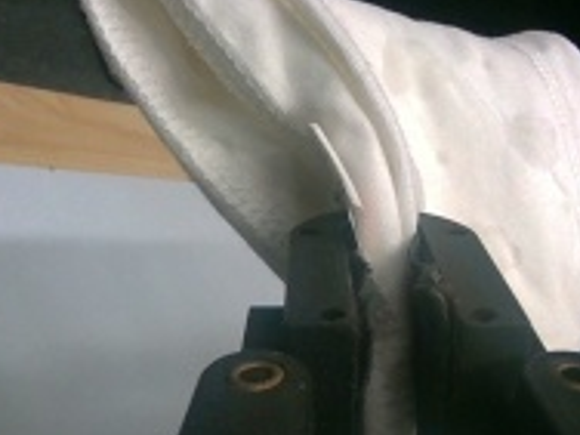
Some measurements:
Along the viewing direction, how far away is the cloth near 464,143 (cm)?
15 centimetres.
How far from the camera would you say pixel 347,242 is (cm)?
10 centimetres.
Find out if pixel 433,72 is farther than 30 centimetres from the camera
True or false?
False.
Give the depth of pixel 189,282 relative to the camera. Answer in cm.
42 centimetres.
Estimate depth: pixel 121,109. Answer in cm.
53 centimetres.
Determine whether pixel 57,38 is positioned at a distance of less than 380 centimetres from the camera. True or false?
True.
